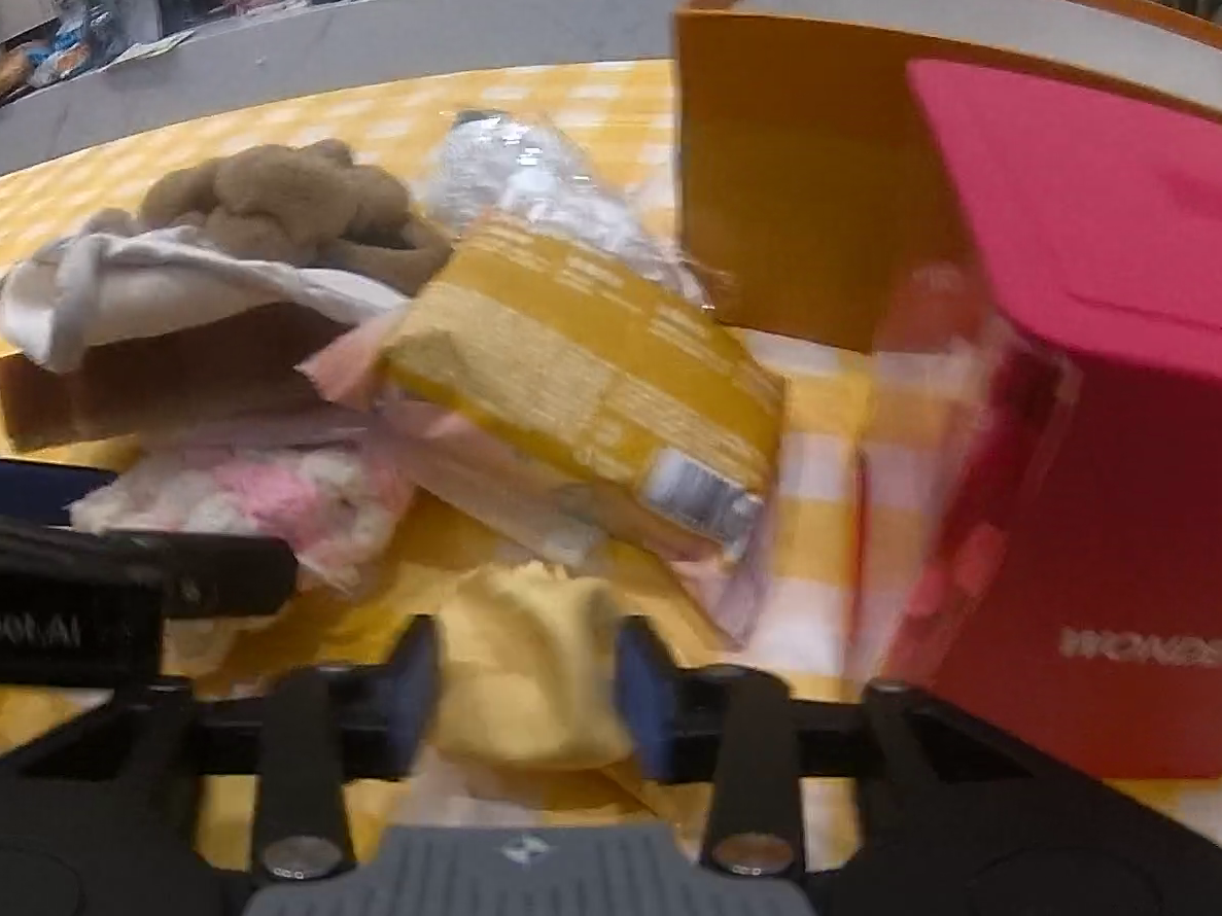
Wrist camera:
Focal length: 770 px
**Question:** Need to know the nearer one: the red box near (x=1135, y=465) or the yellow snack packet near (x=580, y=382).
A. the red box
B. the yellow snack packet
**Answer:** A.

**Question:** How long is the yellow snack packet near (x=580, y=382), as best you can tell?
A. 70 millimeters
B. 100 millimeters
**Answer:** B.

